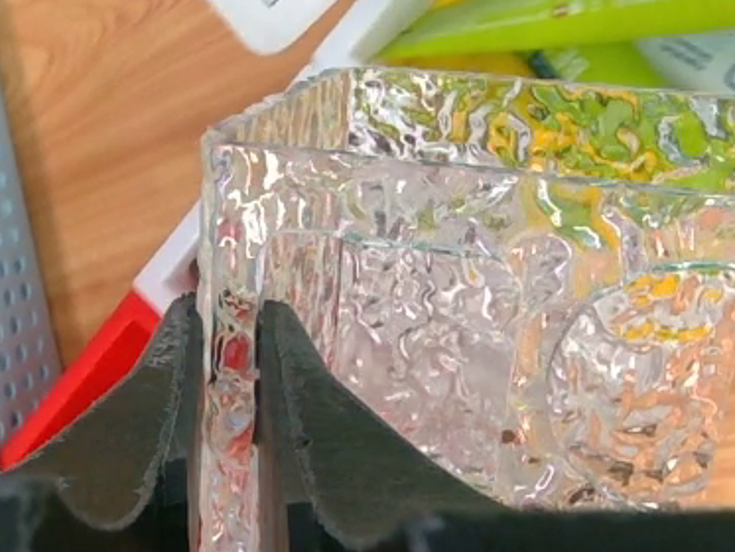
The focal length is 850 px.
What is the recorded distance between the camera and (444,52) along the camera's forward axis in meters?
0.330

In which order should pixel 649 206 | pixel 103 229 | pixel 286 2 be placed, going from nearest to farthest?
pixel 649 206 < pixel 286 2 < pixel 103 229

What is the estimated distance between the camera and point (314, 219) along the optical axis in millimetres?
126

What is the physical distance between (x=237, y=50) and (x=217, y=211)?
0.982 feet

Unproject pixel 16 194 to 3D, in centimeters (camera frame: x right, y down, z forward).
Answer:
(-18.9, -4.3, 43.5)

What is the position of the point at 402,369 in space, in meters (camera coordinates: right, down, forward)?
(0.005, 0.016, 0.148)

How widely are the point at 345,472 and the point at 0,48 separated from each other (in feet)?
1.398

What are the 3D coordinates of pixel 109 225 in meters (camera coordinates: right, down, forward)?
(-0.137, -0.026, 0.437)

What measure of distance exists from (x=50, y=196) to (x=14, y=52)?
80mm

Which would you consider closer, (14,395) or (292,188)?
(292,188)

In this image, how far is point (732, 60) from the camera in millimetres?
309

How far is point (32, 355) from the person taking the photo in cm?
42.8

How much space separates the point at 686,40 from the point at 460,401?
0.720 ft

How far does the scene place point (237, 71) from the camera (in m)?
0.406

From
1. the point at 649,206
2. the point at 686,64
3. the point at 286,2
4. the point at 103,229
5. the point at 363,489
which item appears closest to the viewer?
the point at 363,489

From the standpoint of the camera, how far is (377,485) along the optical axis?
75mm

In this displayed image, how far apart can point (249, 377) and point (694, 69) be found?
0.859 ft

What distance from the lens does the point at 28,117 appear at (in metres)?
0.435

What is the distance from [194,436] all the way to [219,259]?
1.82 inches

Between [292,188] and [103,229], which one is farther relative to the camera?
[103,229]

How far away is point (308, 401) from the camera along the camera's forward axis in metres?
0.097

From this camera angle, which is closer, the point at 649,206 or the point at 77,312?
the point at 649,206

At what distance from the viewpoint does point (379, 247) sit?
130 millimetres
